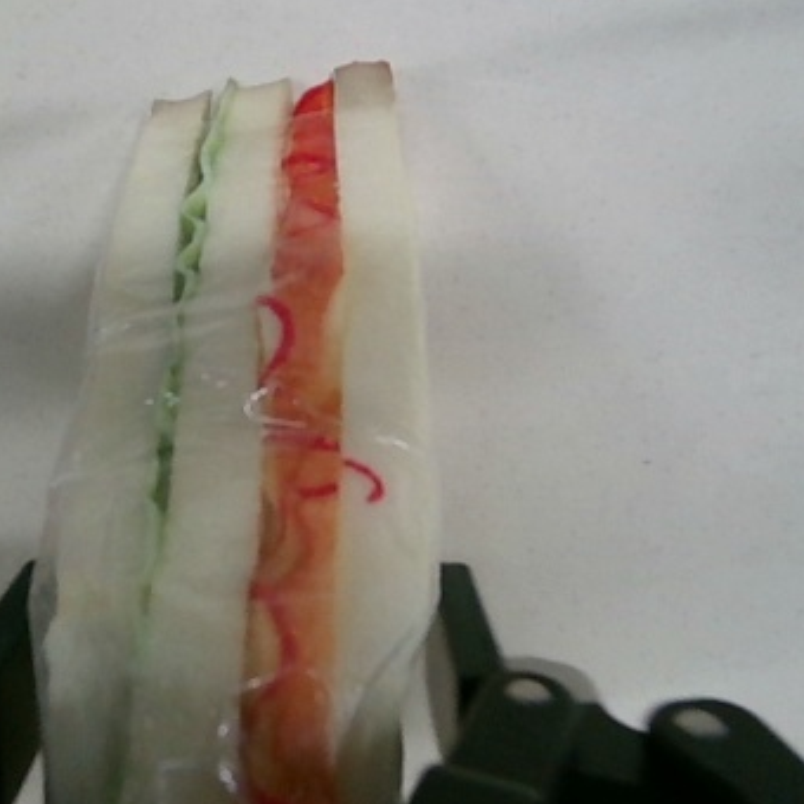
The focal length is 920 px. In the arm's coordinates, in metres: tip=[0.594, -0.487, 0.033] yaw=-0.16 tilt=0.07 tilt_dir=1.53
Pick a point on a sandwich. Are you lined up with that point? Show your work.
Sandwich: at (242, 526)
Going straight down, the gripper lands at: (252, 596)
Gap right in the image ≈ 0.003 m
Gap up in the image ≈ 0.028 m
Image right, in the arm's axes = (cos(yaw), sin(yaw)) = (cos(-0.16), sin(-0.16)) = (0.987, -0.159)
Image up, in the arm's axes = (-sin(yaw), cos(yaw)) = (0.159, 0.987)
Move = gap right × image right + gap up × image up = 0.003 × (0.987, -0.159) + 0.028 × (0.159, 0.987) = (0.007, 0.027) m
Target = tip + move = (0.594, -0.487) + (0.007, 0.027) = (0.601, -0.460) m
Distance to move = √(0.007² + 0.027²) = 0.028 m
Lined up (within 0.02 m)? 0.028 ≥ 0.02, so no
